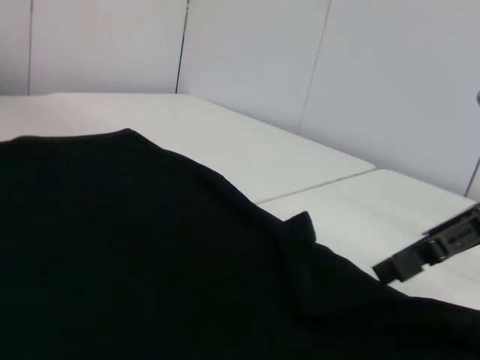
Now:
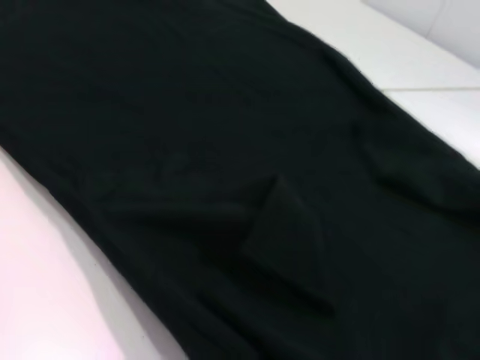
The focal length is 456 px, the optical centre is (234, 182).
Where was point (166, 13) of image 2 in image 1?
[23, 169]
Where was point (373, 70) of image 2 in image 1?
[253, 181]
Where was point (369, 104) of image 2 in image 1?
[254, 223]
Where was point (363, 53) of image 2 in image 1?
[241, 165]
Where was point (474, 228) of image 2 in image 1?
[384, 349]
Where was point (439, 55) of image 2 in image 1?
[313, 149]
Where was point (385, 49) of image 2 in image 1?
[262, 155]
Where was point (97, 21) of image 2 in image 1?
out of view
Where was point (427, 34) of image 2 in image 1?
[298, 131]
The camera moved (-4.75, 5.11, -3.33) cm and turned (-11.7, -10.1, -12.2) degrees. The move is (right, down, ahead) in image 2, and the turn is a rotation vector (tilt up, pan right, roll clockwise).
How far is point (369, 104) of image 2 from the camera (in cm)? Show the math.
In image 1: (254, 223)
Lens distortion: small
With the camera's turn undone = (254, 223) rotated by (11.7, 10.1, 12.2) degrees = (336, 142)
Disparity in y = 142 - 104 = 38 px
Pixels from centre = 142 - 182 = -40 px
Depth = (focal length · move down - pixels from centre · move ahead) / disparity = (456 · 5.11 - (-40) · (-3.33)) / 38 = (2330.16 - 133.2) / 38 = 2196.96 / 38 = 57.8 cm
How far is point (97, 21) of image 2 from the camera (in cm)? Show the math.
In image 1: out of view, so can't triangulate
Estimated depth ≈ 54.1 cm
